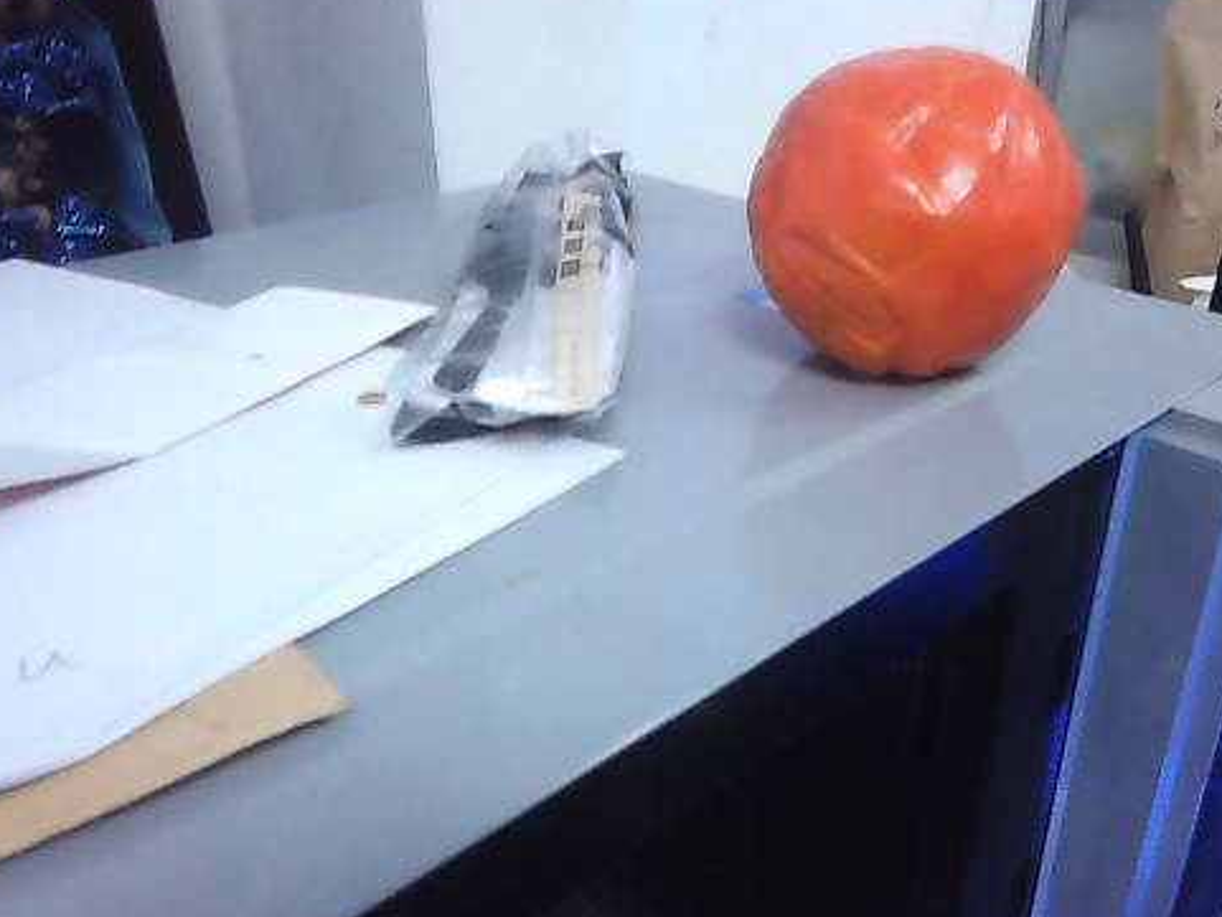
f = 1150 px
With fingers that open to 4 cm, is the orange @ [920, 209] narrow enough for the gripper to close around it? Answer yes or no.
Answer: no
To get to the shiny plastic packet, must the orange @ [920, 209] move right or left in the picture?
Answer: left
